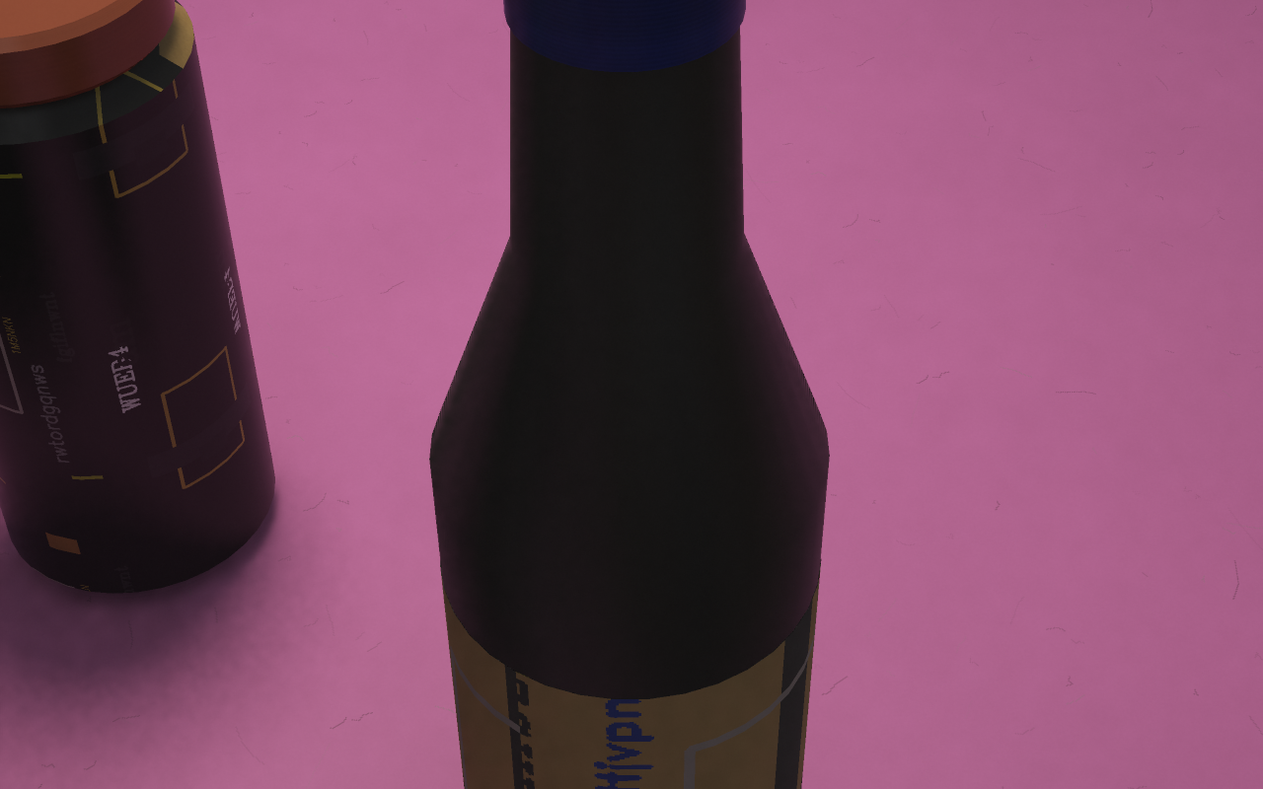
In this image, the depth of point (1111, 775) is roughly 417 millimetres.
Looking at point (350, 503) and point (198, 268), the camera sits closer to point (198, 268).
The image puts point (727, 473) at a depth of 270 millimetres.
Along the camera's viewing axis, point (918, 557) is 464 millimetres out.
